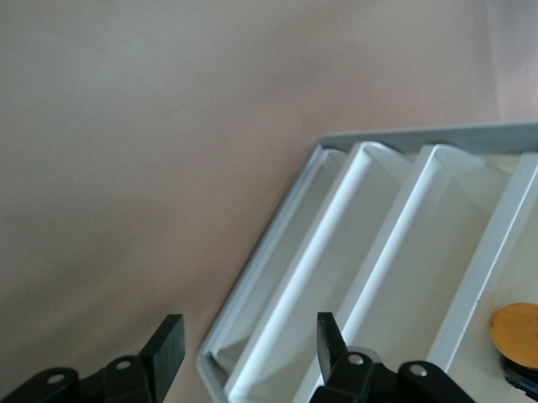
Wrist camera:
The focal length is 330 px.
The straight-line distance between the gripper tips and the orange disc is 16.5 cm.
